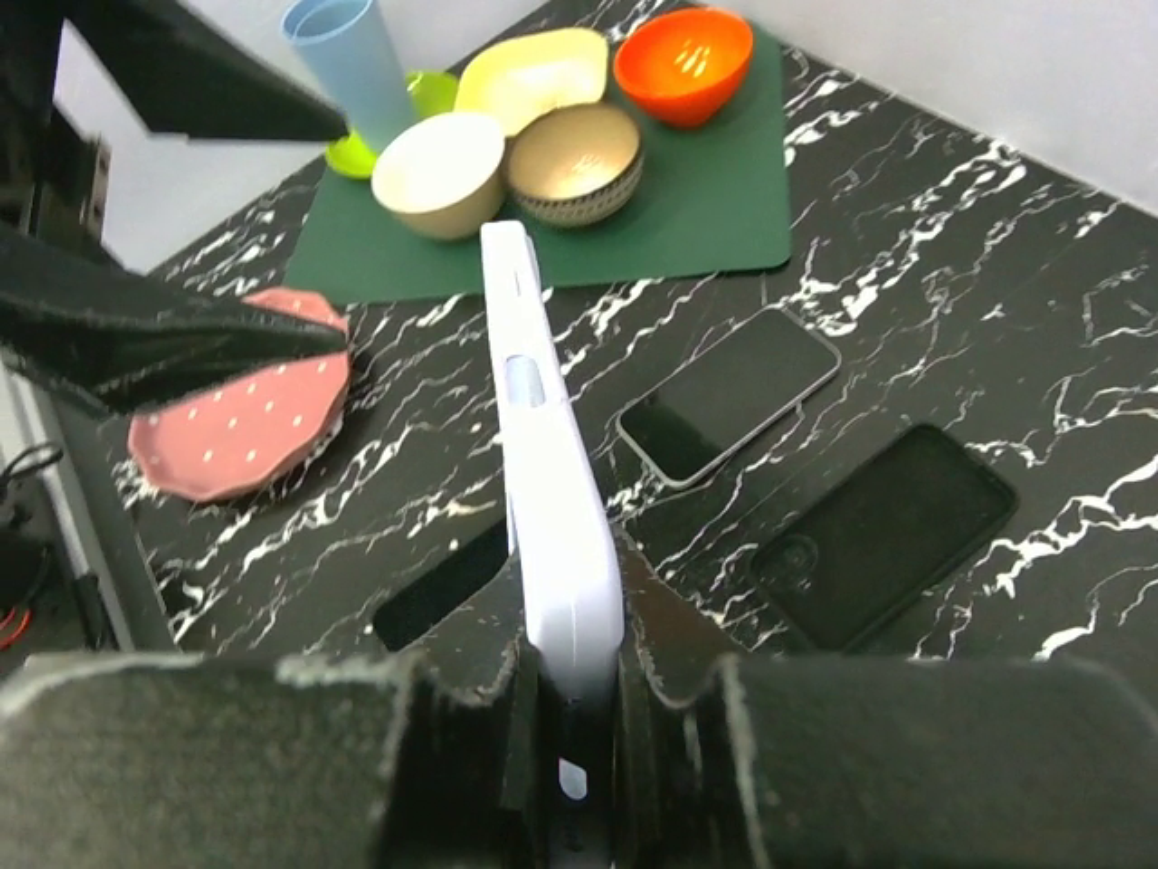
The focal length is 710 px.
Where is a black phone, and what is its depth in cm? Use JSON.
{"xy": [473, 565], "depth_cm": 46.1}
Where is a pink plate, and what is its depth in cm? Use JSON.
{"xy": [227, 442], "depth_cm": 55.8}
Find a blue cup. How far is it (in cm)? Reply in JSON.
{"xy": [339, 37], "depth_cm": 58.4}
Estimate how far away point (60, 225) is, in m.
0.220
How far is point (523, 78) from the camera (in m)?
0.688
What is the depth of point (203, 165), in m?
0.704
